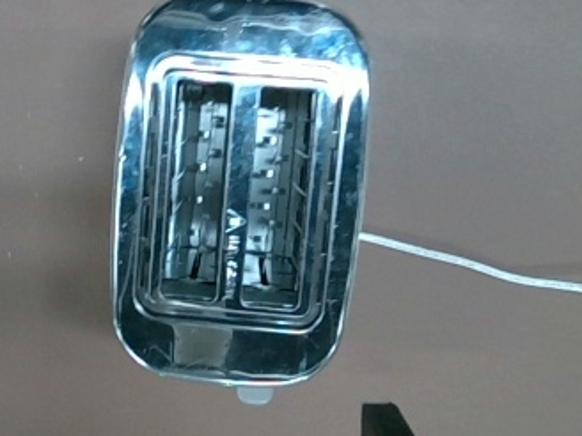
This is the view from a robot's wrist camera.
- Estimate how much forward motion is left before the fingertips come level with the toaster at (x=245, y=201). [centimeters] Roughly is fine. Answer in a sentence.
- The approach depth from the fingertips to the toaster at (x=245, y=201) is about 27 centimeters.
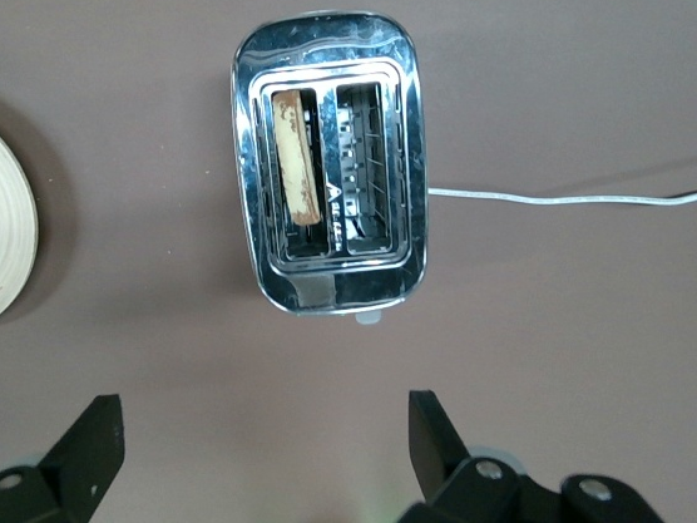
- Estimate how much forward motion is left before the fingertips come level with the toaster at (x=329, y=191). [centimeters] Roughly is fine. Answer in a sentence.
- The approach depth from the fingertips to the toaster at (x=329, y=191) is about 24 centimeters.
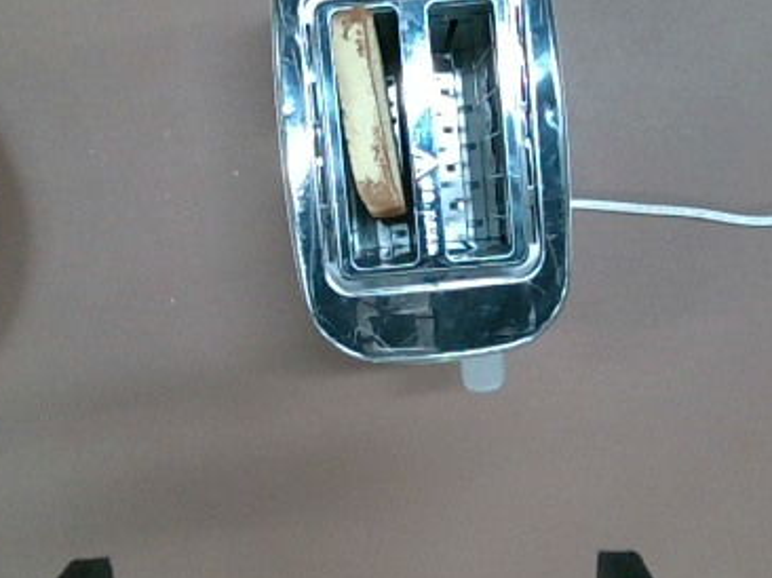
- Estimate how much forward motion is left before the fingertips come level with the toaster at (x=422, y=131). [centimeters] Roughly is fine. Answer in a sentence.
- The approach depth from the fingertips to the toaster at (x=422, y=131) is about 29 centimeters.
